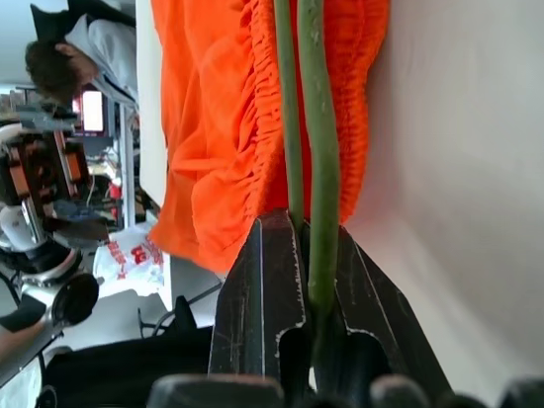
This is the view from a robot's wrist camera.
What is the depth value of point (542, 228) in cm?
Answer: 9.2
How far from the camera would you say point (543, 210) is in cm?
Answer: 9.2
Is point (338, 330) nearer to the camera than point (84, 280), or the other way round?
Answer: point (338, 330)
